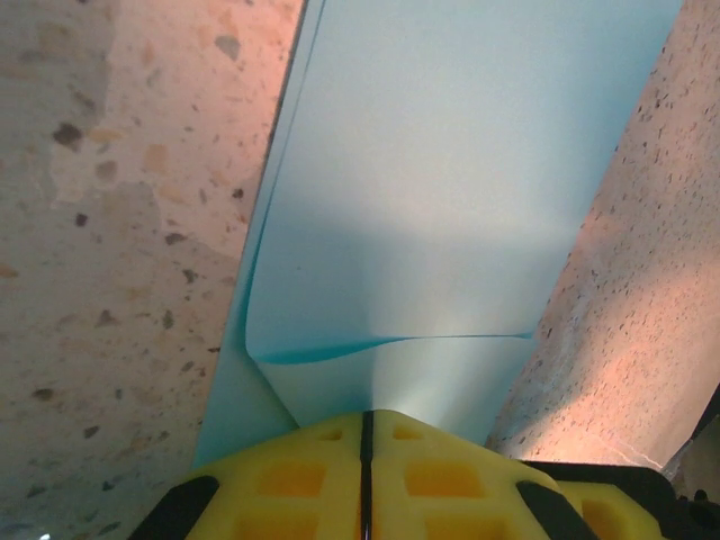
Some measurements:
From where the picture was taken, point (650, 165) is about 6 in away.
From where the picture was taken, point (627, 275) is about 7 in away.
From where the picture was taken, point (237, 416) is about 3 in away.
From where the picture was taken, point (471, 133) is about 3 in away.
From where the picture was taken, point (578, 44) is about 4 in away.
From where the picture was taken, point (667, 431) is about 16 in away.
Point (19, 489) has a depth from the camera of 2 in.
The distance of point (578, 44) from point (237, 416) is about 4 in.
